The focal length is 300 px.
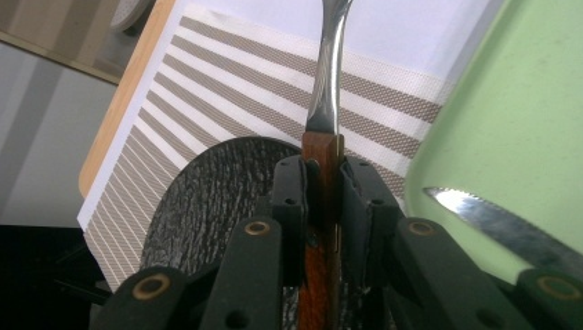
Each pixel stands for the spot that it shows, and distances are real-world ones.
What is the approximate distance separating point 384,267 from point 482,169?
10.6cm

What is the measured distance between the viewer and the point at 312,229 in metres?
0.10

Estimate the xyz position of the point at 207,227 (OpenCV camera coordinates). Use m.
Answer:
(-0.065, 0.048, 0.233)

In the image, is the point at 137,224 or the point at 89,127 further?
the point at 89,127

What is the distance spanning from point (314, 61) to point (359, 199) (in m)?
0.17

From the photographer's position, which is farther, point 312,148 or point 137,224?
point 137,224

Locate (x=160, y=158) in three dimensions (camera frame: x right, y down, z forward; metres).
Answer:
(-0.134, -0.007, 0.307)

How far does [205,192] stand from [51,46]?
1.24 meters

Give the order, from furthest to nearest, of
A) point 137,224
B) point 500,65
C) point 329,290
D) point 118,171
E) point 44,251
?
point 44,251
point 118,171
point 137,224
point 500,65
point 329,290

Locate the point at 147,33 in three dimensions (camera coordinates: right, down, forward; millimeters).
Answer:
(-188, -171, 388)

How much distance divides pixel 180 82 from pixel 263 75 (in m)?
0.11

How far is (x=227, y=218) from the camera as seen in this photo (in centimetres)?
22.5

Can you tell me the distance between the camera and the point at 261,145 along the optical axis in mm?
206

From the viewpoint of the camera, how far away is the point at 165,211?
25.1 centimetres

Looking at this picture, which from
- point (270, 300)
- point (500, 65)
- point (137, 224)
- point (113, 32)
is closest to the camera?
point (270, 300)

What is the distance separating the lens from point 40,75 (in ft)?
3.53

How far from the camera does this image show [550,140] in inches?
5.36

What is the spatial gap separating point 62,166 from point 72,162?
36 mm

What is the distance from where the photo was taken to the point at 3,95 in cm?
102.5

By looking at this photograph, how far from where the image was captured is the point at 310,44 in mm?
228

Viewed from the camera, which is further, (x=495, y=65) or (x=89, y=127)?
(x=89, y=127)

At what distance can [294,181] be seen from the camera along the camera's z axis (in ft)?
0.29

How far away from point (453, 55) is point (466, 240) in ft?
0.34
